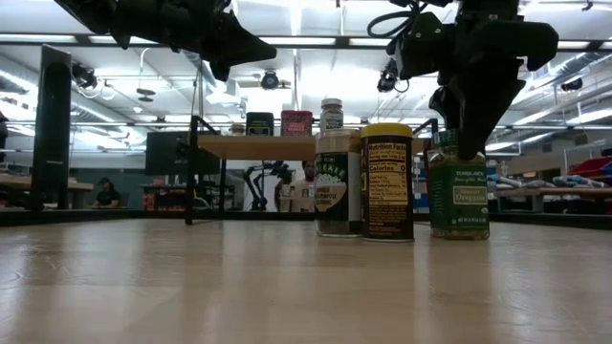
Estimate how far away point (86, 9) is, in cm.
39.5
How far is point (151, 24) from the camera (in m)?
0.410
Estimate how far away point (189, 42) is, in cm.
42.3
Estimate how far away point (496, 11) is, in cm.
30.0
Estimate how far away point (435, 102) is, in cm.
36.0
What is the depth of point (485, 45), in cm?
23.8
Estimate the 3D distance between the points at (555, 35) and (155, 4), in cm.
43.7
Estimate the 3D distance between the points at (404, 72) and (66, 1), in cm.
42.2
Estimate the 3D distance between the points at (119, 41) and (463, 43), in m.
0.418
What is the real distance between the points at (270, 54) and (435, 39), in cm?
23.5
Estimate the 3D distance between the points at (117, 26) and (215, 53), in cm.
12.6
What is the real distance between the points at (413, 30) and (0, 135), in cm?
52.3
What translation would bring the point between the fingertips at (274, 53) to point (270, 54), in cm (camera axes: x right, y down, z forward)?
-0.6, 0.5, -0.6
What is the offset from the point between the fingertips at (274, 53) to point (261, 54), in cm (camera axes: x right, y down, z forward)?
-1.8, 0.6, -0.9
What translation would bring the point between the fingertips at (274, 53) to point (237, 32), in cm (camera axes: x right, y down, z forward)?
-5.0, -2.0, -2.1
